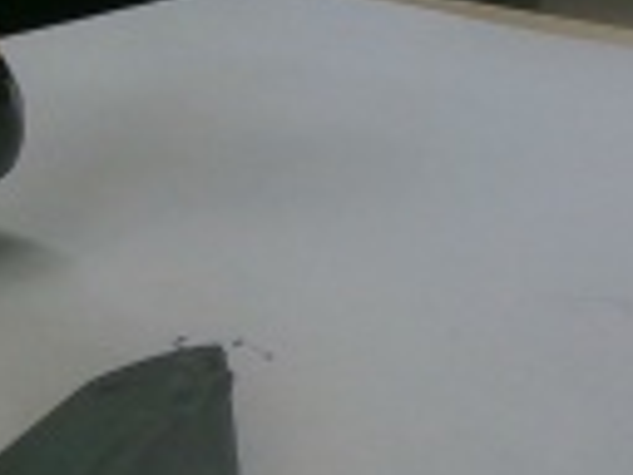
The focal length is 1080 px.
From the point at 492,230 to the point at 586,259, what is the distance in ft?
0.127

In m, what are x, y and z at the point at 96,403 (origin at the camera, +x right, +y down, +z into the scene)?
(-0.016, 0.012, 0.086)

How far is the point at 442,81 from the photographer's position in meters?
0.507

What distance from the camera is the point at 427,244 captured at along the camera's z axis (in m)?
0.347

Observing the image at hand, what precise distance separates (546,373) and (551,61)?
0.285m

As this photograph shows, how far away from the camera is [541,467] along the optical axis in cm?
23.2

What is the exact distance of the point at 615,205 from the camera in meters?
0.358

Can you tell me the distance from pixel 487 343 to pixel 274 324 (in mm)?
61

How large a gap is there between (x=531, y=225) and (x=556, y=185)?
3.7 cm

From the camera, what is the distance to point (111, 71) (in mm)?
570

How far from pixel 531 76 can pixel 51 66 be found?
23.9 cm

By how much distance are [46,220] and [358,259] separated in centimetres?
11.8

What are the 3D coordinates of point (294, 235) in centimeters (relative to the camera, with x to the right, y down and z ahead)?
(-0.5, -0.1, 36.5)

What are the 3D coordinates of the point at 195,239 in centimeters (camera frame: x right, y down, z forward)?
(-3.7, 0.1, 37.1)

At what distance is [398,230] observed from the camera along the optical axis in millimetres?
361

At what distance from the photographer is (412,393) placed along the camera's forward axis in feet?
0.877

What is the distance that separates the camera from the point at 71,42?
0.632 m

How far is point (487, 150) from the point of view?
0.420m
